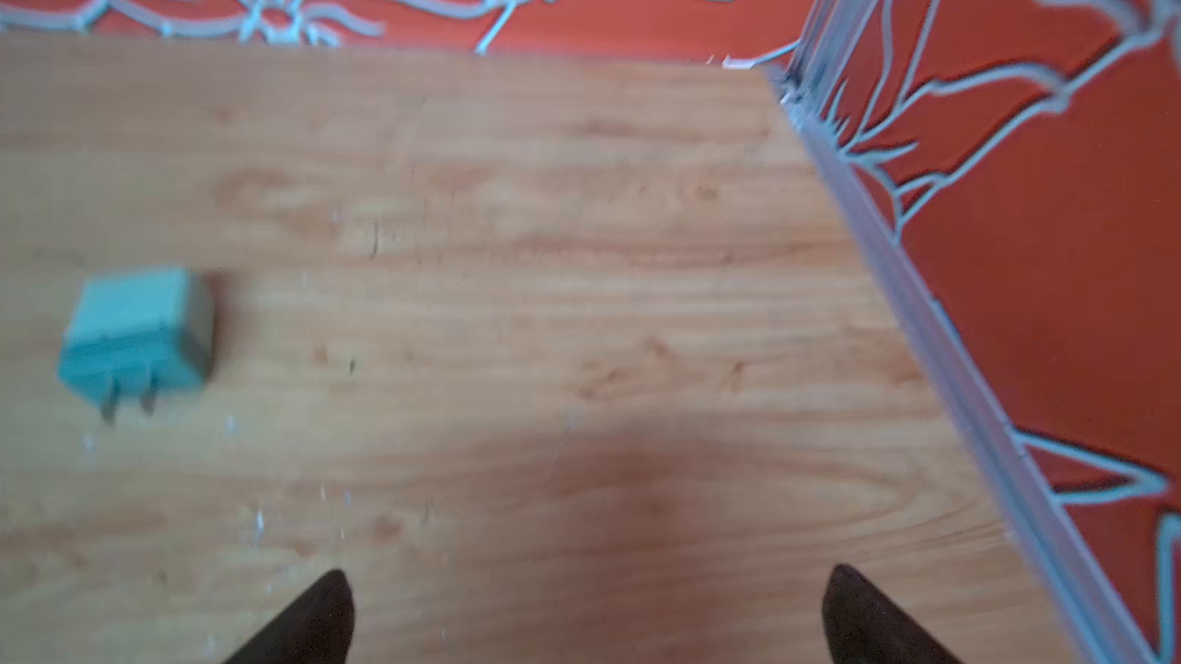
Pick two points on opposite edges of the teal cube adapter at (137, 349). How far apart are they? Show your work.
Real size ~ 5.6 cm
Edges: (126, 273), (147, 411)
Size in pixels = sqrt((147 - 126)**2 + (411 - 273)**2) = 140 px
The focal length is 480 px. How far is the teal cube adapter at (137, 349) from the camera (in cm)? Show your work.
Distance from the camera = focal length * real size / size in pixels = 480 * 5.6 / 140 = 19.2 cm
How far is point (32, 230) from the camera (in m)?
0.248
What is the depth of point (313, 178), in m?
0.290
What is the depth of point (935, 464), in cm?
22.5
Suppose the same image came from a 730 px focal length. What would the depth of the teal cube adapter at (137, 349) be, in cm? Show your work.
Distance from the camera = focal length * real size / size in pixels = 730 * 5.6 / 140 = 29.2 cm
